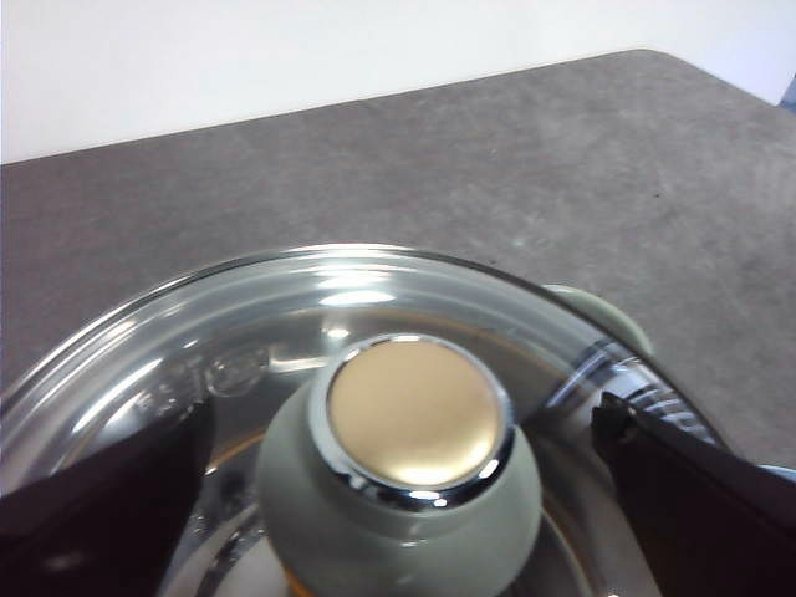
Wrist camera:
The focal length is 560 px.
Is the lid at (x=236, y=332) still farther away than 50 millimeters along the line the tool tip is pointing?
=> Yes
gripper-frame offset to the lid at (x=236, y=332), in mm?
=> 69 millimeters left / 21 millimeters down / 95 millimeters forward
